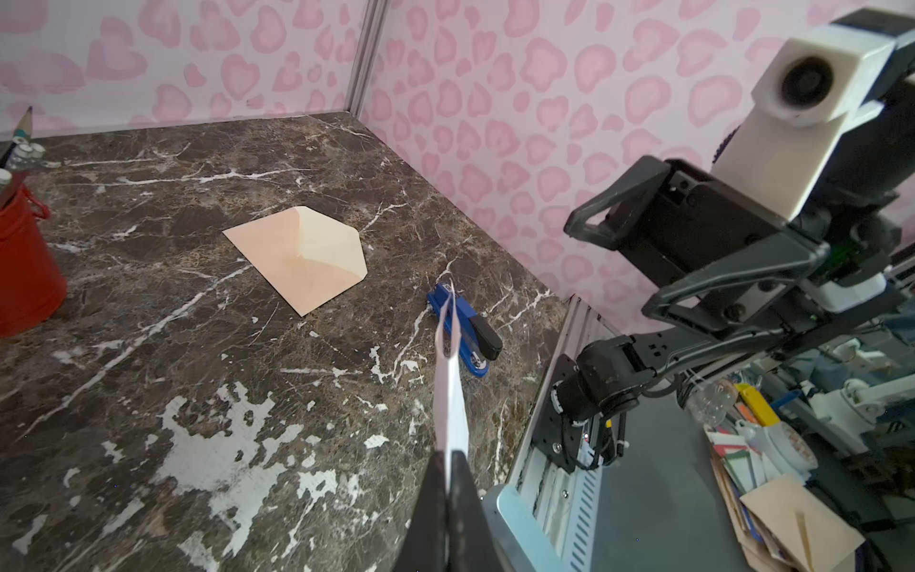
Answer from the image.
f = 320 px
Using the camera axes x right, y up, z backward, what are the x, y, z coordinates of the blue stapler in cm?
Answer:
5.2, -7.8, -46.7
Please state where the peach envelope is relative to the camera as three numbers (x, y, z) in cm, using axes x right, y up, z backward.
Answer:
-21.5, 5.3, -47.8
